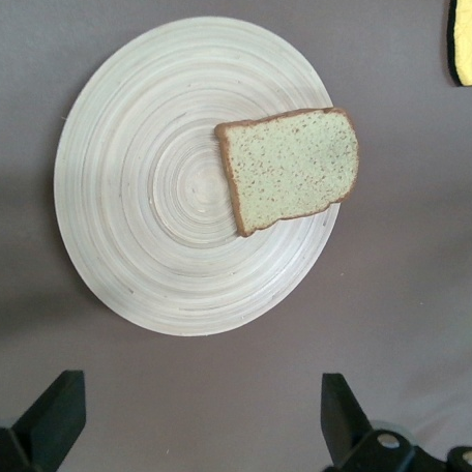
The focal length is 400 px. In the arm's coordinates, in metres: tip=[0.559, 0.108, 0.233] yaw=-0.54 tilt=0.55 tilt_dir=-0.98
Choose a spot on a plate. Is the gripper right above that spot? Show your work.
Plate: pixel (175, 276)
Where the gripper would land: (94, 236)
Offset right in the image ≈ 0.073 m
Offset up in the image ≈ -0.057 m
Image right, in the arm's axes = (cos(yaw), sin(yaw)) = (cos(-0.54), sin(-0.54)) = (0.858, -0.514)
Image up, in the arm's axes = (-sin(yaw), cos(yaw)) = (0.514, 0.858)
Move = offset right × image right + offset up × image up = 0.073 × (0.858, -0.514) + (-0.057) × (0.514, 0.858) = (0.033, -0.086) m
New position = tip + move = (0.559, 0.108) + (0.033, -0.086) = (0.592, 0.022) m
Length of the move = √(0.033² + (-0.086)²) = 0.092 m
Lined up (within 0.02 m)? 0.092 ≥ 0.02, so no
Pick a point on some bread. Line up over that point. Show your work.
Bread: pixel (290, 171)
Where the gripper would land: (94, 236)
Offset right in the image ≈ 0.197 m
Offset up in the image ≈ 0.039 m
Image right, in the arm's axes = (cos(yaw), sin(yaw)) = (cos(-0.54), sin(-0.54)) = (0.858, -0.514)
Image up, in the arm's axes = (-sin(yaw), cos(yaw)) = (0.514, 0.858)
Move = offset right × image right + offset up × image up = 0.197 × (0.858, -0.514) + 0.039 × (0.514, 0.858) = (0.189, -0.068) m
New position = tip + move = (0.559, 0.108) + (0.189, -0.068) = (0.748, 0.040) m
Length of the move = √(0.189² + (-0.068)²) = 0.201 m
Lined up before moving (within 0.02 m)? 0.201 ≥ 0.02, so no
